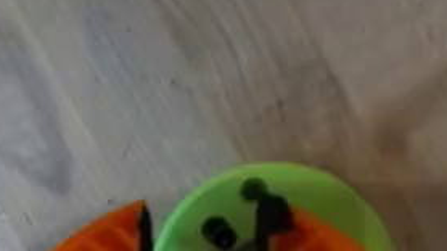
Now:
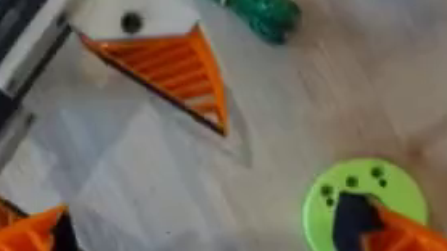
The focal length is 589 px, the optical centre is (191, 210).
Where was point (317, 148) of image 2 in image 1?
[199, 139]
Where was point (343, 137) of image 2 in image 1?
[248, 114]
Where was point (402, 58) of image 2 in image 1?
out of view
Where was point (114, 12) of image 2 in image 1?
out of view
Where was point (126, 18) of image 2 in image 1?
out of view
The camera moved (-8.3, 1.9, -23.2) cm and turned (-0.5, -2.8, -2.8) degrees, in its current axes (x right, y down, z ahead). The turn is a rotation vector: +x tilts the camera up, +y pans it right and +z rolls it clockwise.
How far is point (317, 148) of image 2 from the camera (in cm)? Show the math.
Same point in image 1: (199, 139)
Lens distortion: small
Corrected for the turn = (199, 139) rotated by (0.5, 2.8, 2.8) degrees = (231, 135)
Disparity in x = 231 − 317 = -86 px
Pixels from centre = 231 − 191 = 40 px
Depth = (focal length × move right − pixels from centre × move ahead) ÷ disparity = (589 × (-8.3) − 40 × (-23.2)) ÷ (-86) = (-4888.7 − (-928)) ÷ (-86) = -3960.7 ÷ (-86) = 46.1 cm
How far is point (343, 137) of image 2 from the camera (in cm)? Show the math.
Same point in image 1: (248, 114)
Lens distortion: small
Corrected for the turn = (248, 114) rotated by (0.5, 2.8, 2.8) degrees = (282, 112)
Disparity in x = 282 − 343 = -61 px
Pixels from centre = 282 − 191 = 91 px
Depth = (focal length × move right − pixels from centre × move ahead) ÷ disparity = (589 × (-8.3) − 91 × (-23.2)) ÷ (-61) = (-4888.7 − (-2111.2)) ÷ (-61) = -2777.5 ÷ (-61) = 45.5 cm
